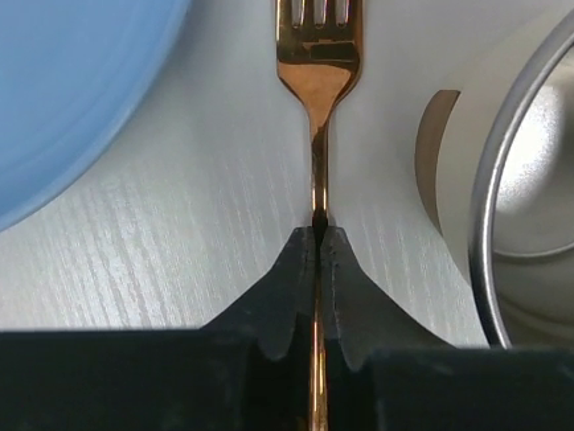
- i need the depth for the copper fork located at 318,29
Roughly is fine. Tell me briefly.
- 5 in, roughly.
- Find the depth of the spot at pixel 295,242. Roughly is fine. Answer in a sentence.
- The camera is 5 in from the spot at pixel 295,242.
- If I drew a straight line from the copper fork located at 318,29 to the blue plate located at 19,29, how long would it be? Roughly is fine. Tell me briefly.
- About 3 in.
- What's the z-distance of the spot at pixel 33,306 from the camera? Roughly is fine. Tell me briefly.
- About 6 in from the camera.
